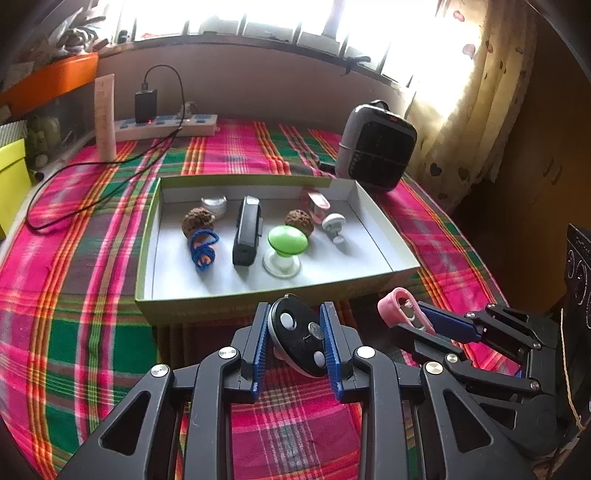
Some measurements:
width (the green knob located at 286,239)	3.2 centimeters
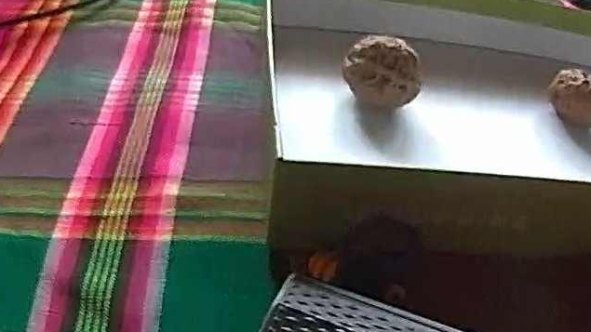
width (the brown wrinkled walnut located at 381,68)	3.0 centimeters
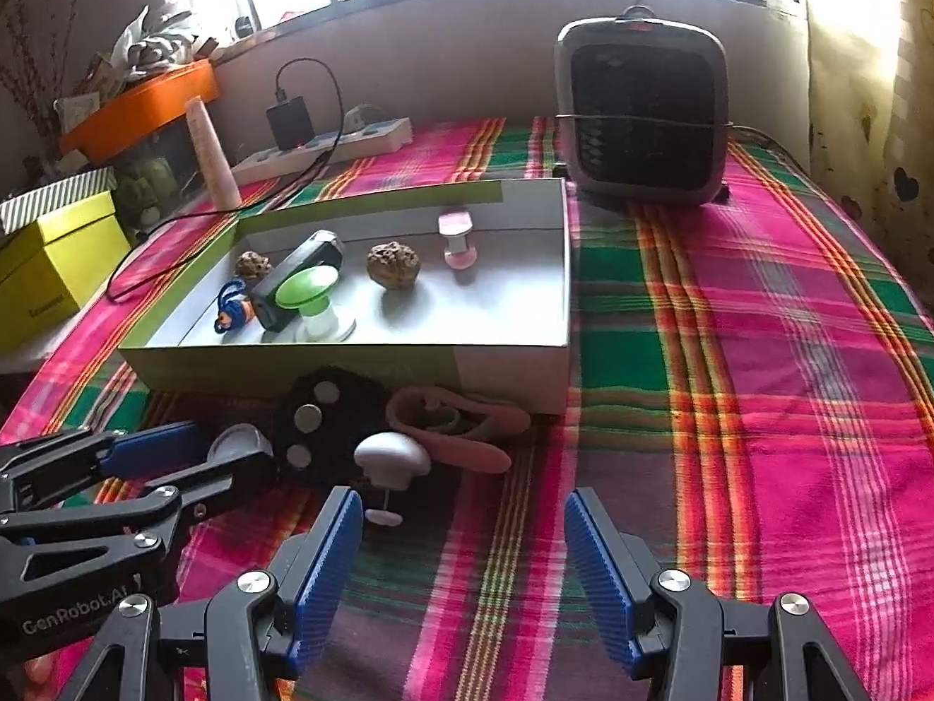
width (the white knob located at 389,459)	2.0 centimeters
